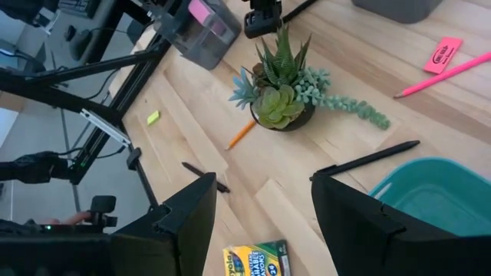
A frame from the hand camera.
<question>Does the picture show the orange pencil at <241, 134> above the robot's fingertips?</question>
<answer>Yes.</answer>
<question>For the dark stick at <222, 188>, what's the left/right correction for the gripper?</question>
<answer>To be in line with the dark stick at <222, 188>, the fingertips should slide 1.9 inches to the left.</answer>
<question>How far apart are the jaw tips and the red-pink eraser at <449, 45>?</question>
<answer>Distance from the claw tips to the red-pink eraser at <449, 45> is estimated at 13.6 inches.</answer>
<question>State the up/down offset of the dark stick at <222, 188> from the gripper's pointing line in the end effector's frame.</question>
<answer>According to the wrist camera, the dark stick at <222, 188> sits relative to the claw's center line at 7.4 inches down.</answer>
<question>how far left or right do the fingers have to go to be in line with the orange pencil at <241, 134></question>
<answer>The lateral move that lines the hand up with the orange pencil at <241, 134> is 0.6 inches to the left.</answer>
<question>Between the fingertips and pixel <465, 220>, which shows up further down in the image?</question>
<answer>In the image, pixel <465, 220> appears further down.</answer>
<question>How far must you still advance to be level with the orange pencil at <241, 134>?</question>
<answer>In the pointing direction, the distance still to close between the jaws and the orange pencil at <241, 134> is 13.6 inches.</answer>
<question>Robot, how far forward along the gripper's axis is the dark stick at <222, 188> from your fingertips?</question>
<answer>The dark stick at <222, 188> lies ahead of the gripper tips, along the gripper axis, by 11.9 inches.</answer>
